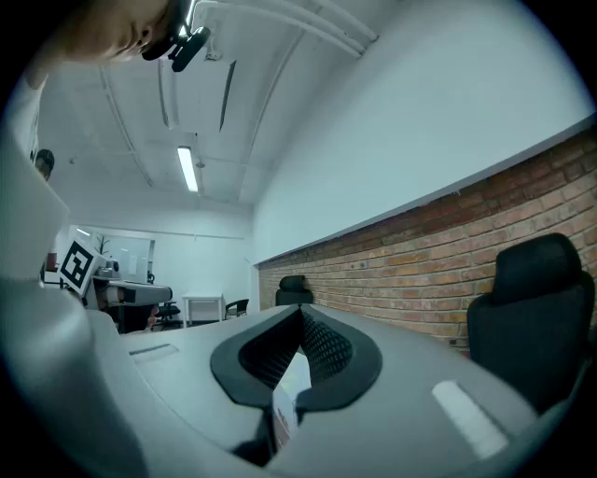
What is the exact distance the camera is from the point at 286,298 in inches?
56.99

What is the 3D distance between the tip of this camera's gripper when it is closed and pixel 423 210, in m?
0.760

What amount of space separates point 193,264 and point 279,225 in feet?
8.174

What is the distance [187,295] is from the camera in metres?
2.294

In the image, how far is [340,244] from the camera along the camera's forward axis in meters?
1.030

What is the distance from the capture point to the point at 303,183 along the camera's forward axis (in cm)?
133.0

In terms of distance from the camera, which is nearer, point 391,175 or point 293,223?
point 391,175

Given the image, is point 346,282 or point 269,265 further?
point 269,265

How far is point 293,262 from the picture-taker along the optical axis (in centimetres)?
170.6

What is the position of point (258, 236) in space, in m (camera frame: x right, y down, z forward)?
(-0.853, 0.033, 2.889)

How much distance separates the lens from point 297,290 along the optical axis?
1.386 m

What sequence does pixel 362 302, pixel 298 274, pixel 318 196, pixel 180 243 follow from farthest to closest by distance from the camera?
pixel 180 243, pixel 298 274, pixel 318 196, pixel 362 302

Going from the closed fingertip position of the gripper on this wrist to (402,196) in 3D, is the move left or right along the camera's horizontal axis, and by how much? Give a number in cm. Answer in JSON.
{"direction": "right", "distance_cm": 45.8}

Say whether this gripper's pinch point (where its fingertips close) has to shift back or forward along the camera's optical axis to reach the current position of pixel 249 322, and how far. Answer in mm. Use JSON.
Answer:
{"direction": "back", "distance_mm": 30}

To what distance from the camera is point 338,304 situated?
98.6 centimetres

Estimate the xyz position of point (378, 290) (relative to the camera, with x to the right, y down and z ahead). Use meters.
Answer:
(0.458, 0.324, 0.723)

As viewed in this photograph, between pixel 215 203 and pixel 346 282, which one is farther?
pixel 215 203

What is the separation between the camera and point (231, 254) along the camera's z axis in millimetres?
3235

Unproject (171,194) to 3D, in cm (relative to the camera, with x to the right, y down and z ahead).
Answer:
(-328.9, -103.8, 279.3)

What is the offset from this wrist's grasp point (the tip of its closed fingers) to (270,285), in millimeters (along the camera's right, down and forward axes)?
(-502, 846, 2304)

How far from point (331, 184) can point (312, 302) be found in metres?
1.064

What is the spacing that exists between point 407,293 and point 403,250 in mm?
219

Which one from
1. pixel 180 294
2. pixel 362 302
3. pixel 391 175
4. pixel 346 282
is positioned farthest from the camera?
pixel 180 294

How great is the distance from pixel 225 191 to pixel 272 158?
169.4 centimetres

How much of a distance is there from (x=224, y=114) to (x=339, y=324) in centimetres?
219.3

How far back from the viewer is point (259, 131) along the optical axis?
1.738 m

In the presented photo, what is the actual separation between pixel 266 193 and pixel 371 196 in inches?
89.95
